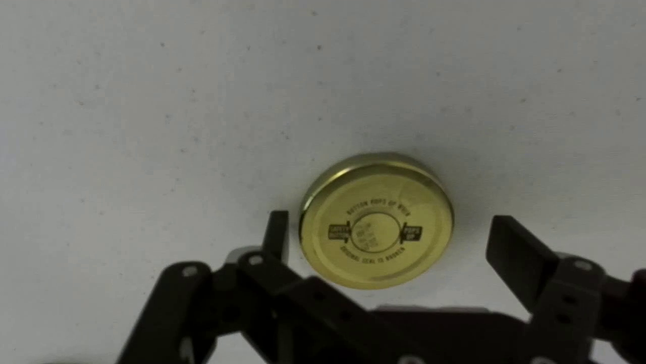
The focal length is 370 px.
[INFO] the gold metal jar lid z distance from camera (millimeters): 152
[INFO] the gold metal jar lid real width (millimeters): 64
